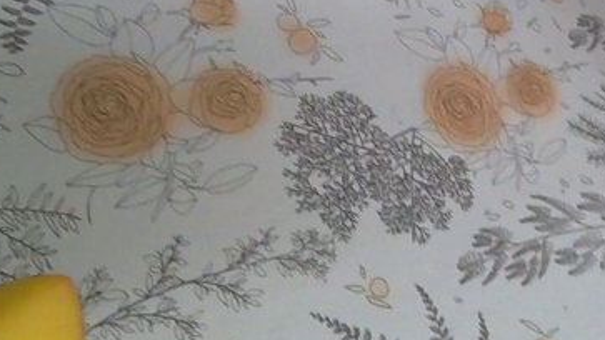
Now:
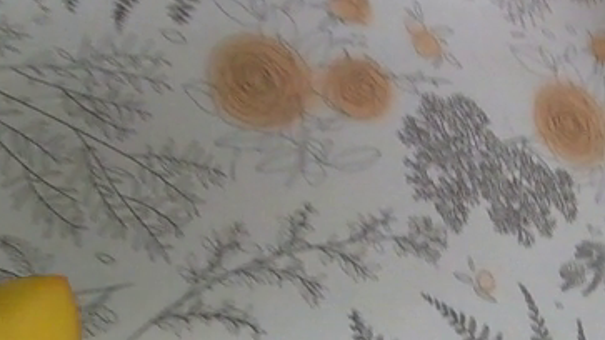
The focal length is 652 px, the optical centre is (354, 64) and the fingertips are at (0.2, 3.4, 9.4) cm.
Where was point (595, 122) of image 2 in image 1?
[489, 100]
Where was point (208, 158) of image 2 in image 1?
[58, 202]
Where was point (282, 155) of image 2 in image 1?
[145, 187]
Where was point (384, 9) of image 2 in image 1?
[252, 6]
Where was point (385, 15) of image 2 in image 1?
[254, 14]
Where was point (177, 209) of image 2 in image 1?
[25, 265]
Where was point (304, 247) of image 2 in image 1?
[176, 284]
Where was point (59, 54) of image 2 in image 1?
out of view
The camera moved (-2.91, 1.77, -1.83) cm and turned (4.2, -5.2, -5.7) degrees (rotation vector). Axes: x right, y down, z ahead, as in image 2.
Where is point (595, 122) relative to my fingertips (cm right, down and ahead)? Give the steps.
In image 1: (489, 100)
Lens distortion: small
Corrected for the turn = (489, 100) rotated by (-4.2, 5.2, 5.7) degrees = (546, 166)
Disparity in x = 546 - 595 = -49 px
Pixels from centre = 546 - 354 = 192 px
Depth = (focal length * move right - pixels from centre * move ahead) / disparity = (652 * (-2.91) - 192 * (-1.83)) / (-49) = (-1897.32 - (-351.36)) / (-49) = -1545.96 / (-49) = 31.6 cm
Right of the camera = (x - centre x) * depth / focal length = (595 - 354) * 31.6 / 652 = 11.7 cm
Down from the camera = (y - centre y) * depth / focal length = (122 - 64) * 31.6 / 652 = 2.8 cm
Offset = (right, down, depth) - fingertips = (11.7, 2.8, 31.6) - (0.2, 3.4, 9.4) = (11.5, -0.6, 22.2) cm
Between the fingers? no
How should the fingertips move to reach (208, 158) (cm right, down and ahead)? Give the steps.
In image 1: (58, 202)
Lens distortion: small
Corrected for the turn = (58, 202) rotated by (-4.2, 5.2, 5.7) degrees = (108, 220)
Disparity in x = 108 - 208 = -100 px
Pixels from centre = 108 - 354 = -246 px
Depth = (focal length * move right - pixels from centre * move ahead) / disparity = (652 * (-2.91) - (-246) * (-1.83)) / (-100) = (-1897.32 - 450.18) / (-100) = -2347.5 / (-100) = 23.5 cm
Right of the camera = (x - centre x) * depth / focal length = (208 - 354) * 23.5 / 652 = -5.3 cm
Down from the camera = (y - centre y) * depth / focal length = (158 - 64) * 23.5 / 652 = 3.4 cm
Offset = (right, down, depth) - fingertips = (-5.3, 3.4, 23.5) - (0.2, 3.4, 9.4) = (-5.5, 0.0, 14.1) cm
Between the fingers? no
